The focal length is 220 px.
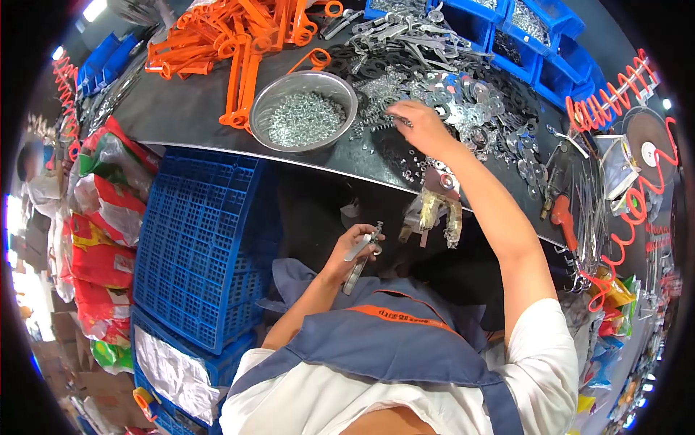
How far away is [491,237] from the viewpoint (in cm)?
31.7

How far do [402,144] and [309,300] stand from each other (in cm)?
35.1

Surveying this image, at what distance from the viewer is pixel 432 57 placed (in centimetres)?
46.9

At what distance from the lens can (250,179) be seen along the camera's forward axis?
0.568m

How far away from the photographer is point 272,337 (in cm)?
38.8

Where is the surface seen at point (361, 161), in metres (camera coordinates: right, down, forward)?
(0.022, -0.118, 0.398)

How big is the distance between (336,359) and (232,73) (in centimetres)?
60.0

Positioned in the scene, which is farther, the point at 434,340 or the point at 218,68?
the point at 218,68

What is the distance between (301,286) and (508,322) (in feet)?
1.283

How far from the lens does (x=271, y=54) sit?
44.2cm

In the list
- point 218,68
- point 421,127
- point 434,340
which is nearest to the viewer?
point 434,340

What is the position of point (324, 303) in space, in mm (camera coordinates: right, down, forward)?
(-51, 151, 415)

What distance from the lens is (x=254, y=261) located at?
2.264ft

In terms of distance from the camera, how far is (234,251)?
53.6cm

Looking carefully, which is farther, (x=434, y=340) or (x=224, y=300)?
(x=224, y=300)

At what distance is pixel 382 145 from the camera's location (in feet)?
1.327

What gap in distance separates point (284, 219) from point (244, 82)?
32.6 cm

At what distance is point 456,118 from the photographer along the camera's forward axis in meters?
0.408

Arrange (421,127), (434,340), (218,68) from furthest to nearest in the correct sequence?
1. (218,68)
2. (421,127)
3. (434,340)

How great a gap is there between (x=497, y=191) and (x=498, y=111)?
28.9 cm

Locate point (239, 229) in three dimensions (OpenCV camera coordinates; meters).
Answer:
(-0.298, 0.008, 0.545)

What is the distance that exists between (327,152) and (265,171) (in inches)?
13.21
